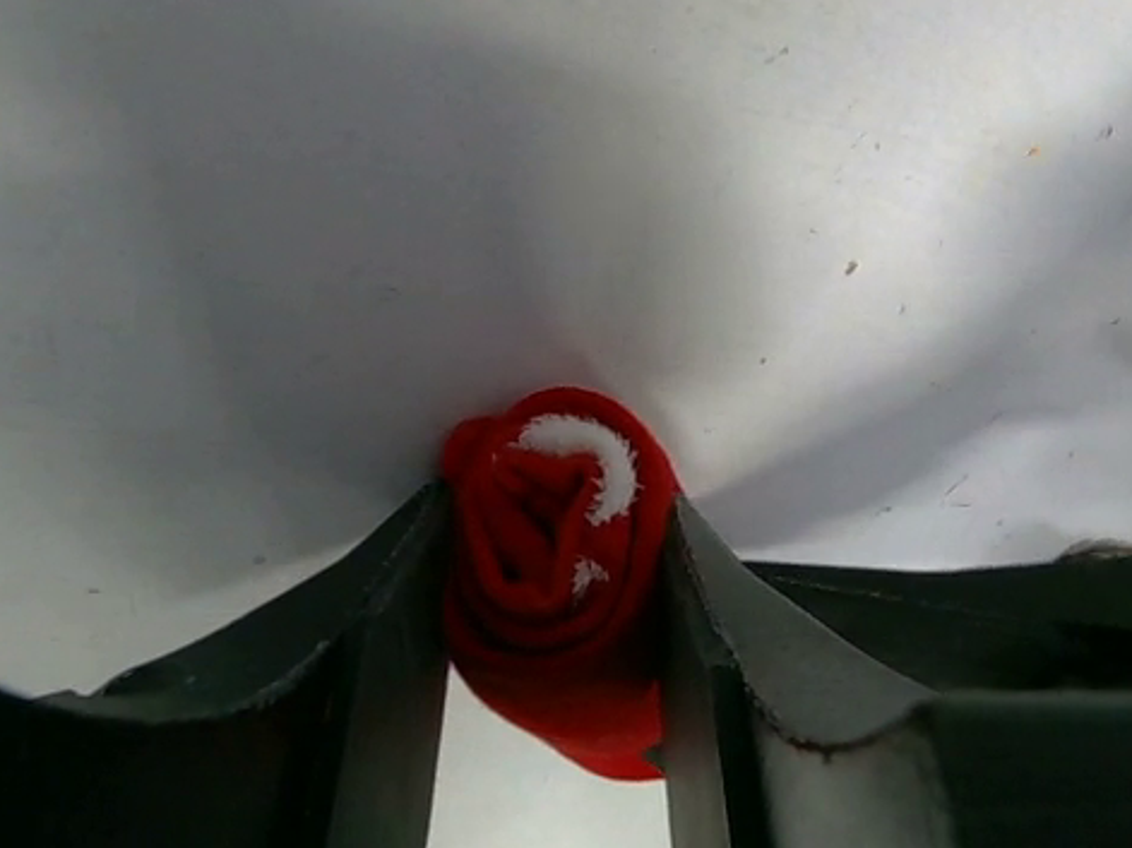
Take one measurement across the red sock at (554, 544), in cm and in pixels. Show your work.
True size ≈ 5.2 cm
Edges: (542, 737), (565, 387)
Size in the image = √((565 - 542)² + (737 - 387)²) = 351 px
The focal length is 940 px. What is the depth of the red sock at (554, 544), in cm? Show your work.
Depth = focal length × true size / size in the image = 940 × 5.2 / 351 = 13.9 cm
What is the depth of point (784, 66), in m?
0.129
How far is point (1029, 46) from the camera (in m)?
0.153
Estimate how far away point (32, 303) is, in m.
0.097
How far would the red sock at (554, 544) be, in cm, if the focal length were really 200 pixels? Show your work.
Depth = focal length × true size / size in the image = 200 × 5.2 / 351 = 3.0 cm
